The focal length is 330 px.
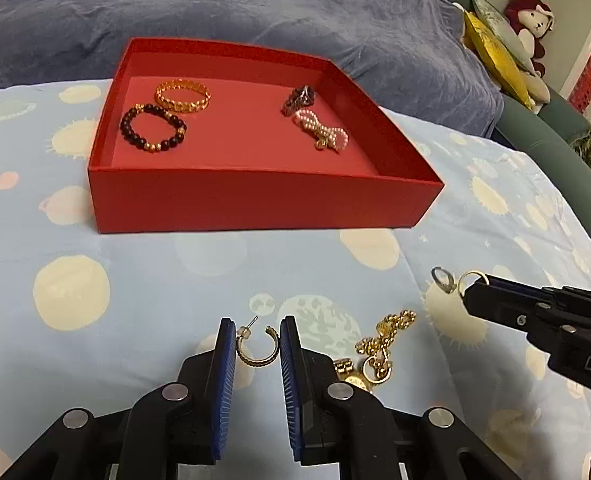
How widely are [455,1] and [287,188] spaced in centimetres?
186.9

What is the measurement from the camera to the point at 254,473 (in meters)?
0.12

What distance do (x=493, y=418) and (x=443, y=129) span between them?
18.03 inches

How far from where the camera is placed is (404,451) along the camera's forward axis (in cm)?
6.3

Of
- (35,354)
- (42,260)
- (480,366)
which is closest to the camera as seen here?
(35,354)

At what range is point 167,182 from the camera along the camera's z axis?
0.16 m

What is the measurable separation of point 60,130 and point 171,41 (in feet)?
0.52

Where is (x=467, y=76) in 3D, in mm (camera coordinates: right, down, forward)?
(668, -617, 1020)

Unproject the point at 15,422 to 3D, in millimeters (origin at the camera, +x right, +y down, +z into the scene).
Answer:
(-122, 82, 89)

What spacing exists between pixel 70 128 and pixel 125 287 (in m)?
0.17

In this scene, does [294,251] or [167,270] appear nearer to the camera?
[167,270]

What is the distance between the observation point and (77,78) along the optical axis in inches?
23.46

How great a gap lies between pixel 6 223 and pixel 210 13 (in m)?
0.73

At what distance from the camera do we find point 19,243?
145mm

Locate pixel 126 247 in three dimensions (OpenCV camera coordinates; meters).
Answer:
(-0.096, 0.004, 0.171)

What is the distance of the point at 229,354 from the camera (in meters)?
0.09

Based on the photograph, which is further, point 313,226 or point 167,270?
point 313,226

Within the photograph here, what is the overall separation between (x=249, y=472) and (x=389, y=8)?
145.9cm

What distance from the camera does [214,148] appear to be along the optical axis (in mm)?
256

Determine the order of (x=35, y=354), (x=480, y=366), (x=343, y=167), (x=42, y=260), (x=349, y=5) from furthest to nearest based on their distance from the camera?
(x=349, y=5)
(x=343, y=167)
(x=480, y=366)
(x=42, y=260)
(x=35, y=354)

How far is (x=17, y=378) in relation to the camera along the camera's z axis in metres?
0.10

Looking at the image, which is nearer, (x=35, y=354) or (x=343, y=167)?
(x=35, y=354)

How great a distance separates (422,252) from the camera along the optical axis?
9.97 inches
